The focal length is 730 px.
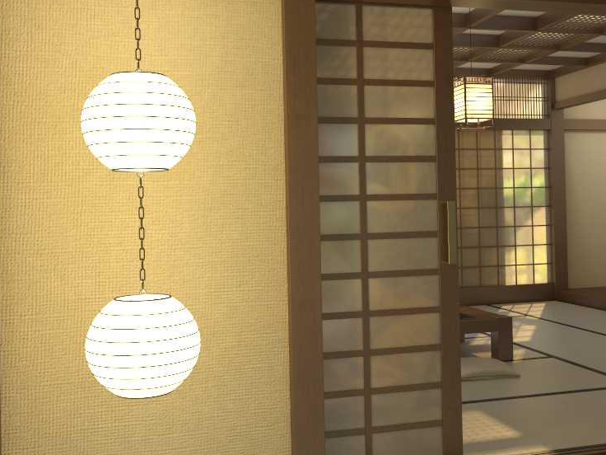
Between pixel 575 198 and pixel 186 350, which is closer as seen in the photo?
pixel 186 350

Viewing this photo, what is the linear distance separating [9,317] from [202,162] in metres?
0.98

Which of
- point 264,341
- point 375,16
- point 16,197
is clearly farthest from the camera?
point 375,16

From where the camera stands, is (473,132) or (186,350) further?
(473,132)

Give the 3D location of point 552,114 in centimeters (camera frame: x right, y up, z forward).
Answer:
(326, 148, 938)

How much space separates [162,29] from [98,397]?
1.53 m

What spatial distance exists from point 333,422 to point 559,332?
4392 millimetres

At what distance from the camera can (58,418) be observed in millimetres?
2981

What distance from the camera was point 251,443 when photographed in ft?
10.4

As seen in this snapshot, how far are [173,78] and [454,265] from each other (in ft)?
5.16

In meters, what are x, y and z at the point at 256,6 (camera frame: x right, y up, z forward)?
(-0.20, 0.96, 3.13)

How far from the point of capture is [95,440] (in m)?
3.01

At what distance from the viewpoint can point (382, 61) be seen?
3.41m

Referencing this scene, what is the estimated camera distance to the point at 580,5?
3.47 meters

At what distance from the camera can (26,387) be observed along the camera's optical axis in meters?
2.95

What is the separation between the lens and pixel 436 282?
3496 mm

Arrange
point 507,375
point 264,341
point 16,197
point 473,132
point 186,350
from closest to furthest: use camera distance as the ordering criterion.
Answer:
point 186,350 → point 16,197 → point 264,341 → point 507,375 → point 473,132

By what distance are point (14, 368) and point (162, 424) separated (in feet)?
2.06

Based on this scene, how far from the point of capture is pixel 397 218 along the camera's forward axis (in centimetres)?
344

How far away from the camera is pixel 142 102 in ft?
7.23

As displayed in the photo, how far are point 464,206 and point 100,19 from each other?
22.6ft

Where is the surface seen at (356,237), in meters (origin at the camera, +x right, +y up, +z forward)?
(0.25, -0.05, 3.39)

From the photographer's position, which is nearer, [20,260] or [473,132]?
[20,260]
